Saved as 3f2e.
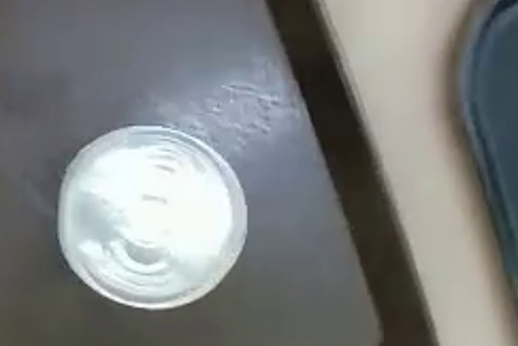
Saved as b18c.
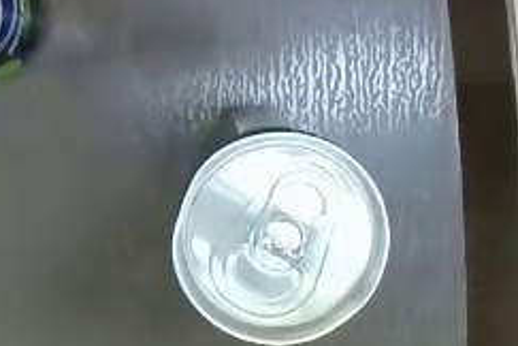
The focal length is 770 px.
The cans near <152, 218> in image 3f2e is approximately 5.3 cm in width.
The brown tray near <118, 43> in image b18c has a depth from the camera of 29.6 cm.
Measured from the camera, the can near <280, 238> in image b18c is 17.8 cm away.
